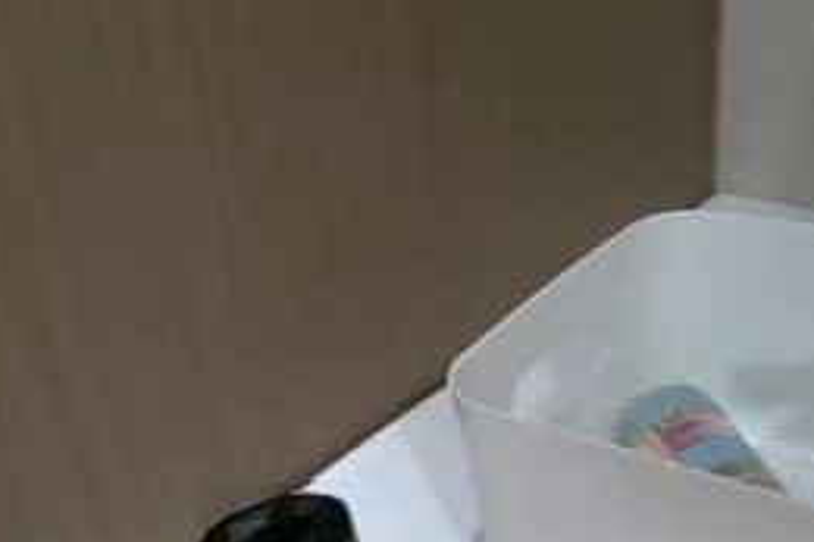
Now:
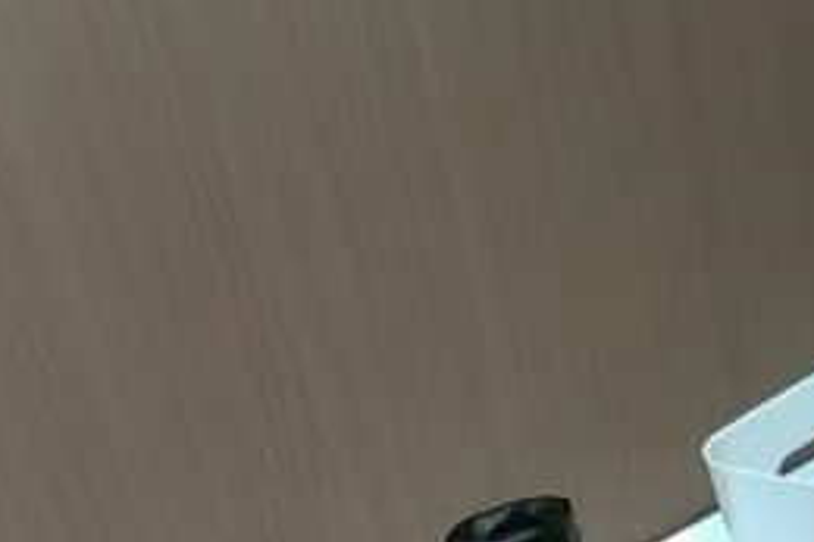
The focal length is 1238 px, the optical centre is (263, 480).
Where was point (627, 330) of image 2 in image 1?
[343, 211]
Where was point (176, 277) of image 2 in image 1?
out of view
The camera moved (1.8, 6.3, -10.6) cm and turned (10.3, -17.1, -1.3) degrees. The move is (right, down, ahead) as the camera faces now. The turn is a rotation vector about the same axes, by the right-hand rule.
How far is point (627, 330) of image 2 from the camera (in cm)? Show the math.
Same point in image 1: (343, 211)
Lens distortion: small
Corrected for the turn = (343, 211) rotated by (-10.3, 17.1, 1.3) degrees = (732, 435)
Parallax in x = 732 − 627 = 105 px
Pixels from centre = 732 − 263 = 469 px
Depth = (focal length × move right − pixels from centre × move ahead) / parallax = (1238 × 1.8 − 469 × (-10.6)) / 105 = (2228.4 − (-4971.4)) / 105 = 7199.8 / 105 = 68.6 cm
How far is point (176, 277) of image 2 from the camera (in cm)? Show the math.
Same point in image 1: out of view, so can't triangulate
Estimated depth ≈ 57.2 cm
